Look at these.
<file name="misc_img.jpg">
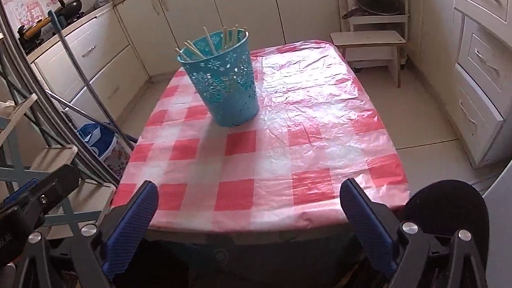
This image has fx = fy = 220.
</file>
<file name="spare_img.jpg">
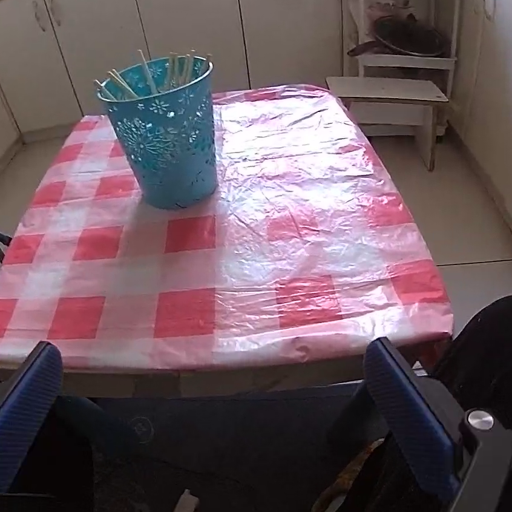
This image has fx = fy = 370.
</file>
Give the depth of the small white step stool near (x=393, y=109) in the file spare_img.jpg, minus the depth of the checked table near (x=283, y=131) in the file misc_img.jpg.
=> 23.1 in.
